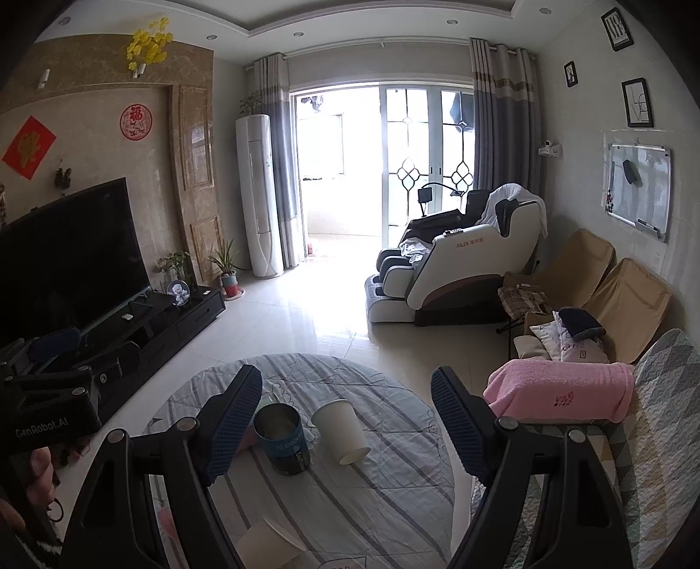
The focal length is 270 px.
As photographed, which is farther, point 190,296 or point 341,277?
point 341,277

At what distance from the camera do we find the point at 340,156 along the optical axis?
3.133 metres

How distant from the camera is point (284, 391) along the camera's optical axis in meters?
0.499

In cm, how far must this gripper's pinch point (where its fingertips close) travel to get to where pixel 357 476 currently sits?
30.5

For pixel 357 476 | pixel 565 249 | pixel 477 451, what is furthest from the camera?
pixel 565 249

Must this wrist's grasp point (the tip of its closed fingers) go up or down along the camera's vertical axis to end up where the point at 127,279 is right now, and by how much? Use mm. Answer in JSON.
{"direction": "up", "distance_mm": 178}

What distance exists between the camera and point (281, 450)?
304 millimetres

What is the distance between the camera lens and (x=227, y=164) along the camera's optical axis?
2.294m

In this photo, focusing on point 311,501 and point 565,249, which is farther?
point 565,249

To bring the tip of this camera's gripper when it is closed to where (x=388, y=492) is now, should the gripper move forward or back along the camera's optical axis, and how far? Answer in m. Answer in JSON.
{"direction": "forward", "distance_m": 0.179}

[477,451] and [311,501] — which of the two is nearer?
[477,451]

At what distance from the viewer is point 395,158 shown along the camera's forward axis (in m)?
2.455

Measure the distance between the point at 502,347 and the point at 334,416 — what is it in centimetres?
166.3

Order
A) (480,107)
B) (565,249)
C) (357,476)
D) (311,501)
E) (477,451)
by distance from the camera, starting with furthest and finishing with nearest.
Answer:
(480,107), (565,249), (357,476), (311,501), (477,451)

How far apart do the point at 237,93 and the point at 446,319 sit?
119.10 inches

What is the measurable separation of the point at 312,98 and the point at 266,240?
6.487 feet

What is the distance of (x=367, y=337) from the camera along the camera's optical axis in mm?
1817

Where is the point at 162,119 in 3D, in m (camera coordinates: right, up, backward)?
(-1.469, 1.451, -1.425)

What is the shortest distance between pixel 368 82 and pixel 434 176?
3.970 feet

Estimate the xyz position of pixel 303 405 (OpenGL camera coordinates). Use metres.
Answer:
(-0.075, -0.193, -0.465)

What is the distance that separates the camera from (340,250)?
11.365 feet

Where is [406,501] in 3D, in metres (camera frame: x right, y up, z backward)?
(0.086, -0.280, -0.293)

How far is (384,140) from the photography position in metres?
2.366

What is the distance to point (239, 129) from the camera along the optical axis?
2090mm

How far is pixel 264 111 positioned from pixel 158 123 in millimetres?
1188

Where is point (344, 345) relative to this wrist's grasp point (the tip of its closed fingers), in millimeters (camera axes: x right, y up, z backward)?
(-5, -259, -1618)

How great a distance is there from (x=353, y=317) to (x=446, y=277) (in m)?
0.765
